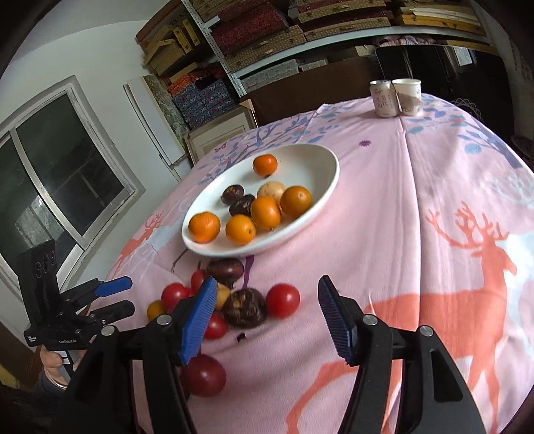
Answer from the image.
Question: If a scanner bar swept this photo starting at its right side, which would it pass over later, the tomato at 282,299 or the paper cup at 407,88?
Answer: the tomato

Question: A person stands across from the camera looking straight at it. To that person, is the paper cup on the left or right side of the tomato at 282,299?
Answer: left

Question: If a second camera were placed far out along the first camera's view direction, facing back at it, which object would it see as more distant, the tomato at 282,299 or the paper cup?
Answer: the tomato

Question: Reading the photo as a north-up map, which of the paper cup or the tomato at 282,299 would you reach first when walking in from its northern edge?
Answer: the paper cup

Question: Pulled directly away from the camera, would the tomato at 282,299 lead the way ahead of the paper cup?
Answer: no

